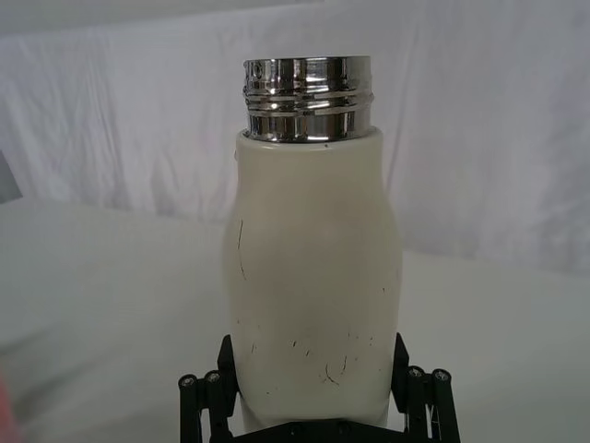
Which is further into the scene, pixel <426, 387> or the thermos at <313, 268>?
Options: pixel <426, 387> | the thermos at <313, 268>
pixel <426, 387>
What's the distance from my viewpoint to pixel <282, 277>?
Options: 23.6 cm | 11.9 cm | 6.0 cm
11.9 cm
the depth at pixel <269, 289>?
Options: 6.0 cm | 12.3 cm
12.3 cm
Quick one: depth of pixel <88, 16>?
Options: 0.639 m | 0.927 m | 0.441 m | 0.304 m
0.639 m
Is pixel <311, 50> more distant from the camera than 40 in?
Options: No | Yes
No
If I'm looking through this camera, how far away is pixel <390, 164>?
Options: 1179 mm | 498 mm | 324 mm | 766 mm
498 mm
